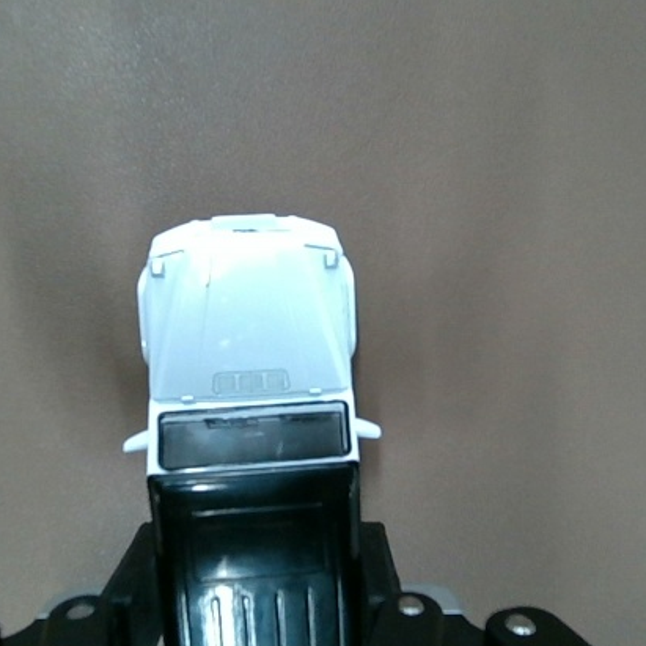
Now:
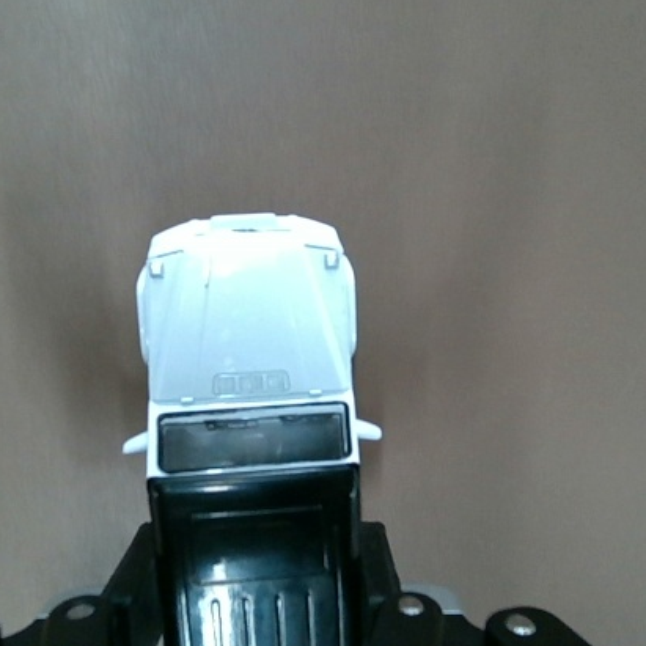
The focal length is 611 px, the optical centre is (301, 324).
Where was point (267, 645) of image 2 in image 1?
moved
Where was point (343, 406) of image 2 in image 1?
moved
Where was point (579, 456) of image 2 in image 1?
[628, 590]
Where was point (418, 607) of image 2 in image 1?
on the gripper
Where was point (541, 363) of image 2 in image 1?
[587, 507]
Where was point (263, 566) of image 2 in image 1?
moved
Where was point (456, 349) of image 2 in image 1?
[504, 500]
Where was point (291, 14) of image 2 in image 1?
[334, 207]
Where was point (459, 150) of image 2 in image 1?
[499, 317]
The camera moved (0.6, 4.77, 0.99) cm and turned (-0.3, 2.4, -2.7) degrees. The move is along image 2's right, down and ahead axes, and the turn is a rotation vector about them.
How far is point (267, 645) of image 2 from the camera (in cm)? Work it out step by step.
Match in image 1: it moved, so can't triangulate
Estimated depth ≈ 13.0 cm
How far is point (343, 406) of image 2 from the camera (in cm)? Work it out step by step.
Match in image 1: it moved, so can't triangulate
Estimated depth ≈ 13.7 cm
